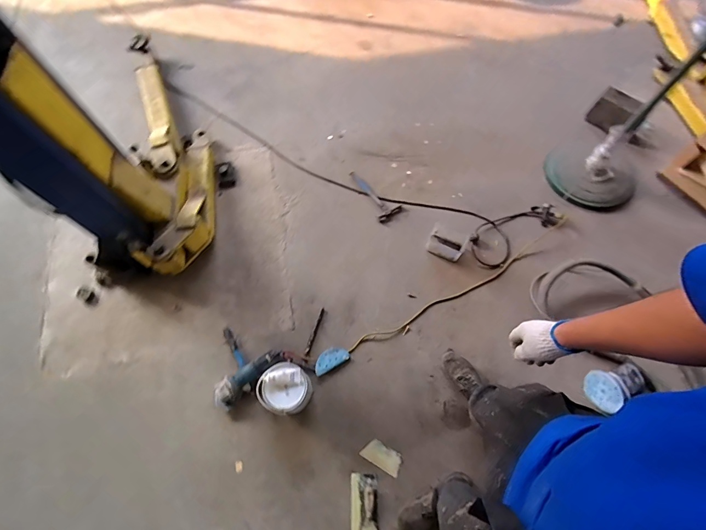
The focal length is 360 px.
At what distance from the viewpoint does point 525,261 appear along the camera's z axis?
1.45 m

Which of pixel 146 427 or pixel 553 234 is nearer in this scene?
pixel 146 427

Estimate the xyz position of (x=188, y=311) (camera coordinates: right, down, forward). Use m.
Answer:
(-0.649, 0.185, 1.405)

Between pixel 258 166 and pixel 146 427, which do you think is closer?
pixel 146 427

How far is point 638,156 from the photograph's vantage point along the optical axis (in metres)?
1.69

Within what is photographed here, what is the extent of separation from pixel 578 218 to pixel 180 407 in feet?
5.88

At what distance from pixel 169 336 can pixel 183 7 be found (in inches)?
84.06

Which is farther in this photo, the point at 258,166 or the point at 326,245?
the point at 258,166

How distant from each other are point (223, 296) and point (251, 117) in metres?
0.91

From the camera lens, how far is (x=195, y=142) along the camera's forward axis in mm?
1636

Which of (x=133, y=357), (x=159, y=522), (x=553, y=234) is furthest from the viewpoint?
(x=553, y=234)

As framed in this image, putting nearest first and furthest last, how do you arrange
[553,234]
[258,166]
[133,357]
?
[133,357] < [553,234] < [258,166]

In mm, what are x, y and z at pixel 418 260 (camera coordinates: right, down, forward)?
(270, -19, 1465)

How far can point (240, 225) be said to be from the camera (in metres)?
1.57

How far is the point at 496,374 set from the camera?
1.30m

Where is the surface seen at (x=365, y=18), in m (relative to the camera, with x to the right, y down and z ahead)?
(0.073, -1.447, 2.093)

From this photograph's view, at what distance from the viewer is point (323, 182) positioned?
1.63 m

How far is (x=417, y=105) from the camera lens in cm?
178.2

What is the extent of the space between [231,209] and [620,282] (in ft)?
5.38

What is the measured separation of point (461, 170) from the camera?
5.225ft

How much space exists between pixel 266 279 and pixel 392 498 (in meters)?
0.90

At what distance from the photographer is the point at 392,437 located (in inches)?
49.23

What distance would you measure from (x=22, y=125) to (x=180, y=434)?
3.389 ft
